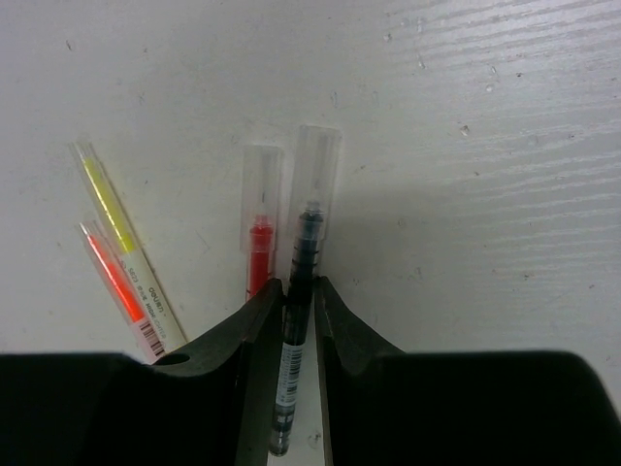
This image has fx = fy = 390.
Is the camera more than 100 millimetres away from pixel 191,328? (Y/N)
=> Y.
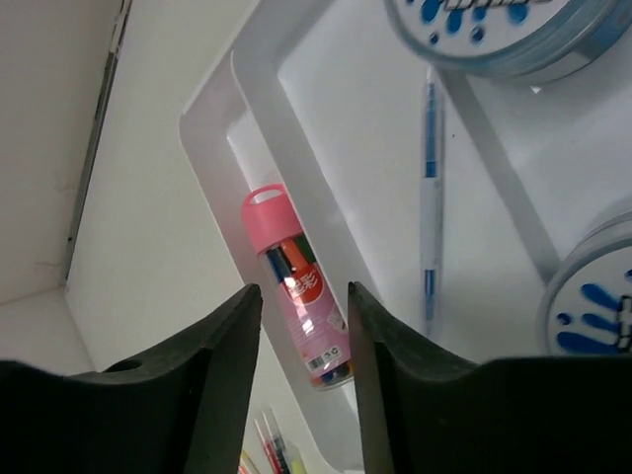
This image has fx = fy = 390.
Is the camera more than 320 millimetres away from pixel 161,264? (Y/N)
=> Y.
